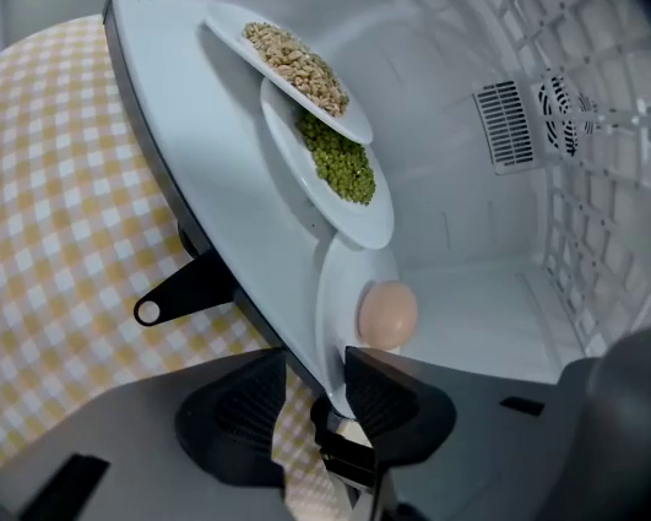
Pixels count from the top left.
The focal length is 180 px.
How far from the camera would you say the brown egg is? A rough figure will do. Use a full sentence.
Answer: The z-distance from the camera to the brown egg is 12 centimetres.
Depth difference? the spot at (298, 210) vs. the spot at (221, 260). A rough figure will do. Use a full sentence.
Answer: The spot at (298, 210) is more remote from the camera than the spot at (221, 260) by 2 centimetres.
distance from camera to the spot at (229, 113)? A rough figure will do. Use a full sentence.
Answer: From the lens, the spot at (229, 113) is about 6 centimetres away.
